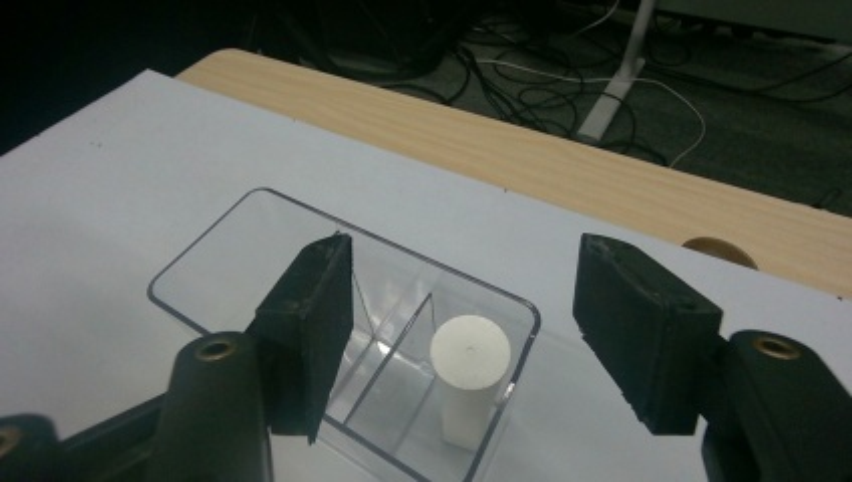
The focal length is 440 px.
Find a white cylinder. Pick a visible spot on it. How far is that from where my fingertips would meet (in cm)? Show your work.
Where the fingertips would meet: pixel (459, 265), depth ≈ 11.2 cm
White cylinder: pixel (471, 352), depth ≈ 14.4 cm
Ahead = object depth − fingertip depth = 14.4 − 11.2 = 3.2 cm
Right of the fingertips ≈ 0.6 cm
Down from the fingertips ≈ 3.1 cm
Straight-line distance = √(ahead² + right² + down²) = √(3.2² + 0.6² + 3.1²) = 4.5 cm
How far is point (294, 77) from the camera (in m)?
0.461
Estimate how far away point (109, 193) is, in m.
0.337
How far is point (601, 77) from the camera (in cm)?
149.9
